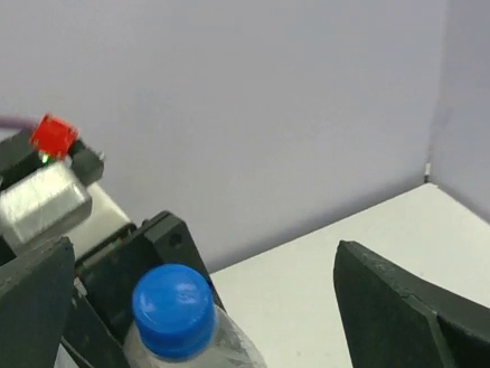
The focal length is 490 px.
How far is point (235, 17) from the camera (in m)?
0.68
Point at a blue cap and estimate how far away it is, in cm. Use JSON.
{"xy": [171, 301], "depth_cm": 17.6}
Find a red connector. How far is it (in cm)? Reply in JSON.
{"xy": [56, 133], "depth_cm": 23.5}
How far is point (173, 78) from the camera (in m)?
0.69
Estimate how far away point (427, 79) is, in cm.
89.4
